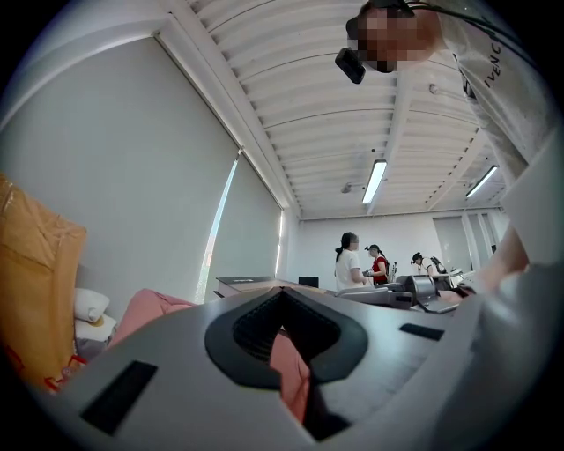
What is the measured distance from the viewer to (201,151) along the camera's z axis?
1033 mm

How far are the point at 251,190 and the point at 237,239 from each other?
2.521ft

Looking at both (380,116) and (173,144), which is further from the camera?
(380,116)

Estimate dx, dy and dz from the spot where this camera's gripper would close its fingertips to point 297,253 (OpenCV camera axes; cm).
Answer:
(42.2, 70.6, 331.2)

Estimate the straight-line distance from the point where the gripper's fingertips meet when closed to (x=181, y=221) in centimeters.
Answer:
107.3

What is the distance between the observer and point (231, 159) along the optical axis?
145.6cm

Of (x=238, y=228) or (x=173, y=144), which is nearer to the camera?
(x=173, y=144)

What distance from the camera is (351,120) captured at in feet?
4.637

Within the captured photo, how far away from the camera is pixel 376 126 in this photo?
138.5 centimetres

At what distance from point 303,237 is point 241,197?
2.394 m

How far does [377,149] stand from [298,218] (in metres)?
2.509

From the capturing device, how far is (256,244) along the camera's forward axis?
1936 millimetres

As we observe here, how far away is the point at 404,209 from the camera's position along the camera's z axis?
295.2 cm

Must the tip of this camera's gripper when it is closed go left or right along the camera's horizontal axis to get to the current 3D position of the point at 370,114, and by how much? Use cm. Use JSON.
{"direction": "right", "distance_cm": 117.8}

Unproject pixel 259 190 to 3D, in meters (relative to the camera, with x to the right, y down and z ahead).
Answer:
(-0.353, -0.555, 2.130)

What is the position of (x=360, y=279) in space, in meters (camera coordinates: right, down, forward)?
(0.823, 0.572, 1.194)

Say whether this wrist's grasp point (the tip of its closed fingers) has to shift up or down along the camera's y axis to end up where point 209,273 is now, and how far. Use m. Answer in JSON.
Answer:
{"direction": "down", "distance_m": 0.392}

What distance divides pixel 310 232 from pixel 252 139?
8.962 feet

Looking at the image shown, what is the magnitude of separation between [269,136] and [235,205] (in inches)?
47.13

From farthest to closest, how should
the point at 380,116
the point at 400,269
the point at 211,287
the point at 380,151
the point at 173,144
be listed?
the point at 400,269 → the point at 380,151 → the point at 380,116 → the point at 211,287 → the point at 173,144

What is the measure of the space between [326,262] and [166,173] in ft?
11.018

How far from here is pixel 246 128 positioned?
1433 millimetres

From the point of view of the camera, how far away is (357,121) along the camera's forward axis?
1.415 metres

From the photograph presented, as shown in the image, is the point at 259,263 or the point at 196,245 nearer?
the point at 196,245

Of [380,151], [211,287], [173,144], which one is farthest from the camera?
[380,151]

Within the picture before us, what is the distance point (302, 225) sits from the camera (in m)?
3.795

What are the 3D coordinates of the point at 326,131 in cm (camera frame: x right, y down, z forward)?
(66.0, -135.0, 164.8)
